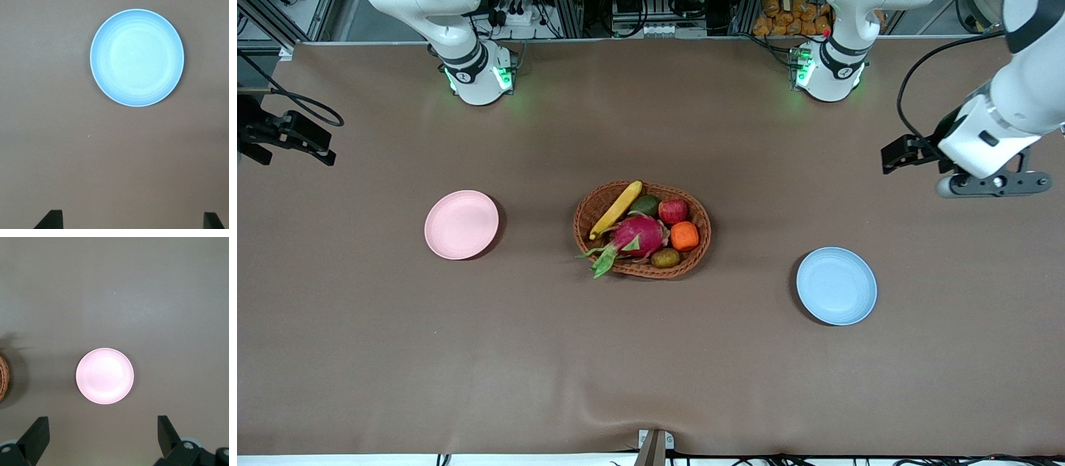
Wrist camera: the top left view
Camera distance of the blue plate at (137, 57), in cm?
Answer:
52.2 centimeters or so.
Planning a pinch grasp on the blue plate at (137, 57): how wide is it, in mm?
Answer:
Roughly 200 millimeters.
